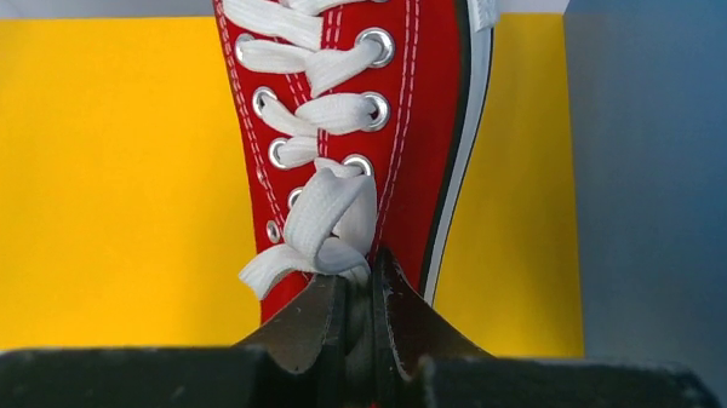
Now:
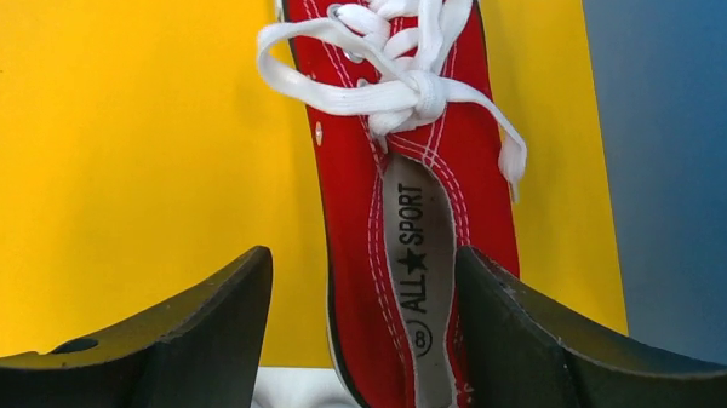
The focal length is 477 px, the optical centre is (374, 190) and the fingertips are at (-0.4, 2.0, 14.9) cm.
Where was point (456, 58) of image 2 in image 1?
[408, 128]
